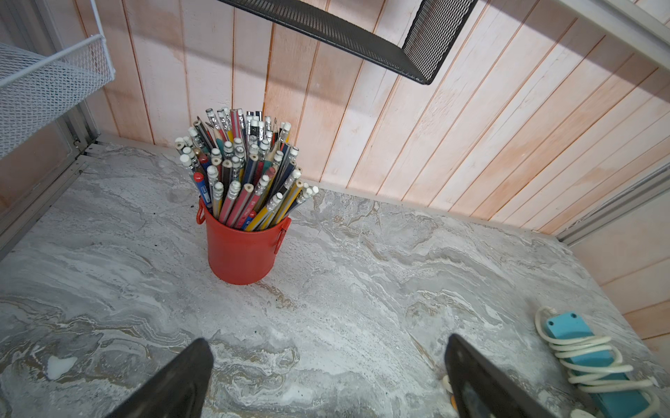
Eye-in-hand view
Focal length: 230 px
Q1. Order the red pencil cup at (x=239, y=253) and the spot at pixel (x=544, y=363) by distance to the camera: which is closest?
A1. The red pencil cup at (x=239, y=253) is closer to the camera.

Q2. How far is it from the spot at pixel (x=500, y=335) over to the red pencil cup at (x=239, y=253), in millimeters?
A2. Around 435mm.

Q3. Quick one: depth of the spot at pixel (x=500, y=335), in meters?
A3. Estimated at 0.392m.

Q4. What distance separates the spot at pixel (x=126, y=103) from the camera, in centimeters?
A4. That's 37.7cm.

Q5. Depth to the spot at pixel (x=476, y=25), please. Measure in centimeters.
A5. Estimated at 34.1cm.

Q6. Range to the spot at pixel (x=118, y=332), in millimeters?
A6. It's about 243mm away.

